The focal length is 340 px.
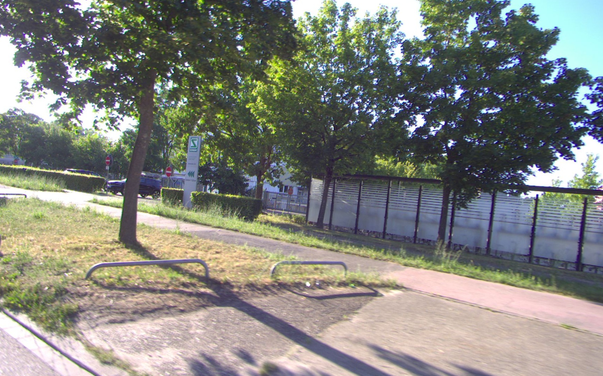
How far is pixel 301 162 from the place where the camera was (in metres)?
15.7

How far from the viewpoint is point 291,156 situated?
1593 centimetres

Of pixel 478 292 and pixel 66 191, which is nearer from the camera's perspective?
pixel 478 292

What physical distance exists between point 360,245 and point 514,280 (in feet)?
14.4

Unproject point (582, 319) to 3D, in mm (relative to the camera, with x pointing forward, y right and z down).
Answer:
(5521, 4561, 2056)

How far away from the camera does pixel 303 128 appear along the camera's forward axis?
14323 millimetres

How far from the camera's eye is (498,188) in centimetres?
1114

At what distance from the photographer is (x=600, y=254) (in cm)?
1255

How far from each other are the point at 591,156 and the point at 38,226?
2956 cm

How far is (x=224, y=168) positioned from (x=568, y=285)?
105 ft

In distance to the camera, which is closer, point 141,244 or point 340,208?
point 141,244

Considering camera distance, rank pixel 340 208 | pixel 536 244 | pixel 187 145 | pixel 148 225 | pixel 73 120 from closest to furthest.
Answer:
pixel 73 120
pixel 148 225
pixel 536 244
pixel 340 208
pixel 187 145

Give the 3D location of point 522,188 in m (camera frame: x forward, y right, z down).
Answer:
(12.35, 7.89, 0.04)

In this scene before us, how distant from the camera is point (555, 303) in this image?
6313 millimetres

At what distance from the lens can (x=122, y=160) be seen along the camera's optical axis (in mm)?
50208

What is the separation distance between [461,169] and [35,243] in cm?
1201

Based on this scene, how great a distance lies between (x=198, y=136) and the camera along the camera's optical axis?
2238 cm

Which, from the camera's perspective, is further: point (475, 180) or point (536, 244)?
point (536, 244)

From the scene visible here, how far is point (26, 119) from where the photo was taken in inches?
2926

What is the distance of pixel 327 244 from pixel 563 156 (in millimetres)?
9281

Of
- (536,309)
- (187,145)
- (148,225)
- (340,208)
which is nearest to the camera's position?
(536,309)

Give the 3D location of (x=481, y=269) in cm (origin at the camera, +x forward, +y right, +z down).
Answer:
(869, 457, 199)

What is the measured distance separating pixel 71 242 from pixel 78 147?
59803mm
